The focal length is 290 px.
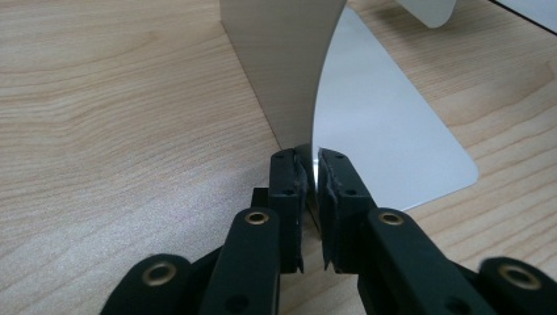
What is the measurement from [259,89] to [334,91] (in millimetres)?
41

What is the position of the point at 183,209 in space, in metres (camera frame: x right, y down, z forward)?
(-0.035, 0.019, 0.105)

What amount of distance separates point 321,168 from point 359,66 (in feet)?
0.304

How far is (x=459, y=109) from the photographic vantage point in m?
0.151

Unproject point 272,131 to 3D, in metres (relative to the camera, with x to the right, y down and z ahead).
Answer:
(-0.003, -0.012, 0.128)

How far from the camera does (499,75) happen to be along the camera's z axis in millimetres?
172

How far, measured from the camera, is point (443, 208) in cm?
11.9

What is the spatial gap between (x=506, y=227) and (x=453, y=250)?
0.029 meters

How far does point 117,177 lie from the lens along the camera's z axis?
108 mm

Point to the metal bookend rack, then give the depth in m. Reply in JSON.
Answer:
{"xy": [368, 118], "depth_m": 0.139}

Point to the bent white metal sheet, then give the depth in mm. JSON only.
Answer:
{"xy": [388, 131], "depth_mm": 136}

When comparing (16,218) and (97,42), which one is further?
(97,42)

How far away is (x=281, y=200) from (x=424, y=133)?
0.327 ft

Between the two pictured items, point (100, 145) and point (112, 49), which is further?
point (112, 49)

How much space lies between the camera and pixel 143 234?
0.099 metres

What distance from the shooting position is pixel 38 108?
0.119 meters

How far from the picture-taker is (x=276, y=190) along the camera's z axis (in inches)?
2.96

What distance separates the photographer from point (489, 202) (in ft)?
0.403

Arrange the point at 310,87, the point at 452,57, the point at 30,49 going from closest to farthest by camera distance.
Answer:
the point at 310,87, the point at 30,49, the point at 452,57
